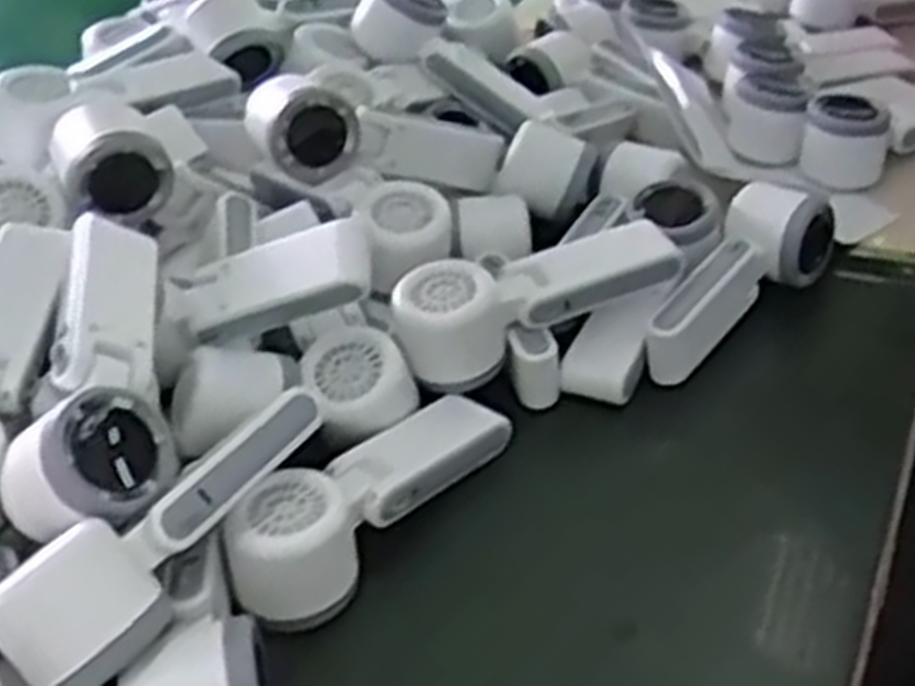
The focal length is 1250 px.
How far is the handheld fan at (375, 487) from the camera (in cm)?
61.8
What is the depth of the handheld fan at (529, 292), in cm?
71.7
